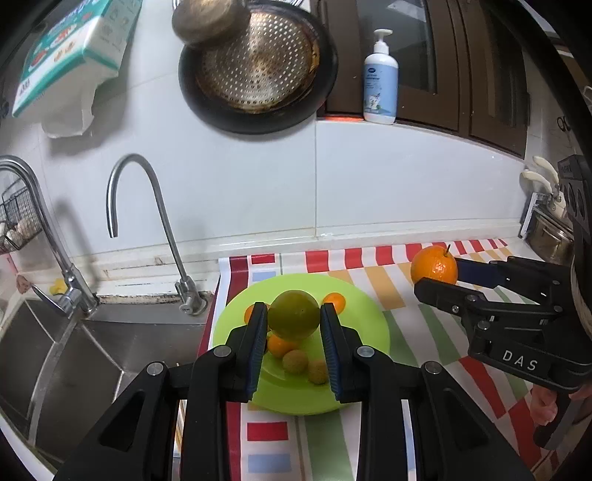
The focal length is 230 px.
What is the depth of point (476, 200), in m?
0.415
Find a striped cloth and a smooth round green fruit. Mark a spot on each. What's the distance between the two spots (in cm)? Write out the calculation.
Striped cloth: pixel (270, 446), depth ≈ 16.2 cm
Smooth round green fruit: pixel (295, 313), depth ≈ 11.4 cm
Difference in the image plane ≈ 16.2 cm
Depth difference = 16.2 - 11.4 = 4.8 cm
Straight-line distance = sqrt(difference in the image plane^2 + depth difference^2) = sqrt(16.2^2 + 4.8^2) = 16.9 cm
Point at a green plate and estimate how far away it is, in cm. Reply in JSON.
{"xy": [284, 393], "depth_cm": 20.6}
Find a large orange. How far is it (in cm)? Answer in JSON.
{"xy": [434, 262], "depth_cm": 14.1}
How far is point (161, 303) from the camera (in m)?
0.359
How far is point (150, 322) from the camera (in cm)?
32.1
